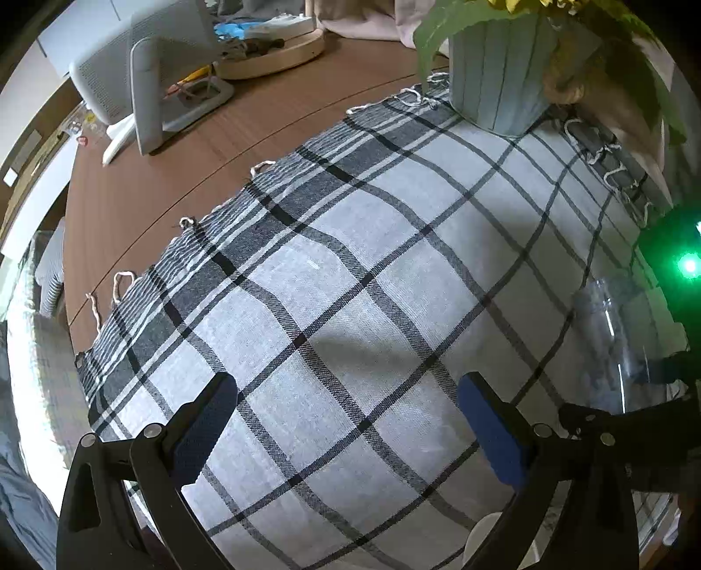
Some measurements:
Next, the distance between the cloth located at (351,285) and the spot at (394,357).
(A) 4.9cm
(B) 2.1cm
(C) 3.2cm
A
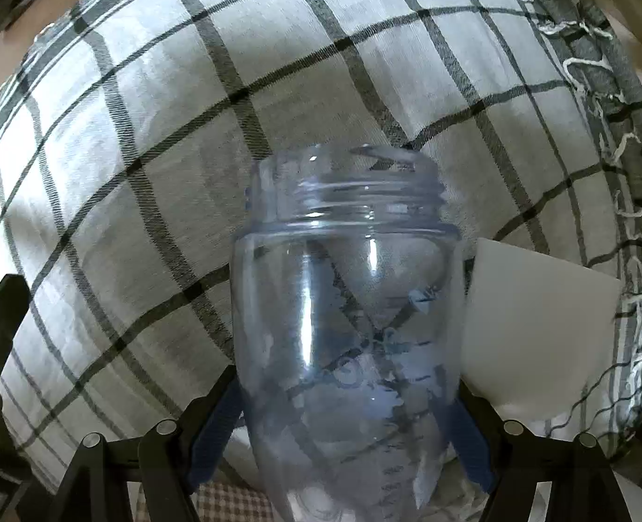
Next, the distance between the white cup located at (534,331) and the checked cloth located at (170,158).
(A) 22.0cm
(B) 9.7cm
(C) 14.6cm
C
